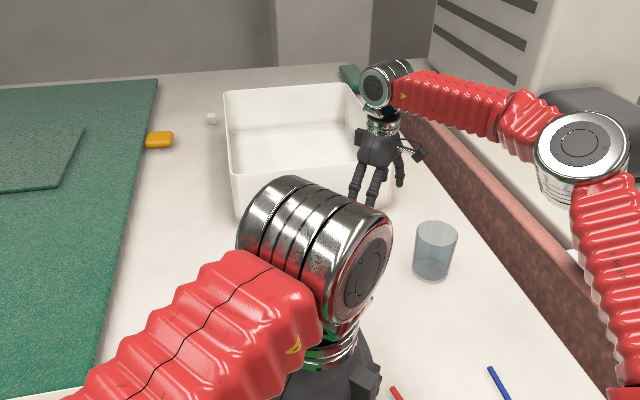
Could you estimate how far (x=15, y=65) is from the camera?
3.053m

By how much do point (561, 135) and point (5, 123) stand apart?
6.520 ft

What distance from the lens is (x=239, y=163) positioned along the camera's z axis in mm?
1581

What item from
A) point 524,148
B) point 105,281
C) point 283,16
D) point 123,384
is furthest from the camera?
point 283,16

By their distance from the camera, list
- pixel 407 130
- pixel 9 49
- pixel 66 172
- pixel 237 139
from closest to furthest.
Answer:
1. pixel 66 172
2. pixel 237 139
3. pixel 407 130
4. pixel 9 49

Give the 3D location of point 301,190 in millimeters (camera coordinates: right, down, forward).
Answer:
(-11, -5, 255)

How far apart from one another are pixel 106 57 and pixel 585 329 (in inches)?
128.35

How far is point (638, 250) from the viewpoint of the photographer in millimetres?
447

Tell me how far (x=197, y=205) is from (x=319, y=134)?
602 mm

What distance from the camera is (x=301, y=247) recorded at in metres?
0.232

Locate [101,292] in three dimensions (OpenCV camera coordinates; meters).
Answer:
(-0.517, 0.219, 1.049)

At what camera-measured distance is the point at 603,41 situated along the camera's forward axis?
5.043 feet

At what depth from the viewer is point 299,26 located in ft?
8.730

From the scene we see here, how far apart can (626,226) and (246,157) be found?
4.282ft

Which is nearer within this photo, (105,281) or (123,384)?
(123,384)

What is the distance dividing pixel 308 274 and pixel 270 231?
3.3 centimetres

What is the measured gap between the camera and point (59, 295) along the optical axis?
1041mm

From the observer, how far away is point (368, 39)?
2.794 m

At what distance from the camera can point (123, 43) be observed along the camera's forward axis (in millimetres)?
3114

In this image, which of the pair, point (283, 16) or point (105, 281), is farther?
point (283, 16)

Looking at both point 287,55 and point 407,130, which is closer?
point 407,130

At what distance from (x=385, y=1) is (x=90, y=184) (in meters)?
2.679

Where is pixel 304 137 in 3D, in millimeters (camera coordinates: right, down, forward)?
(-61, -245, 1741)
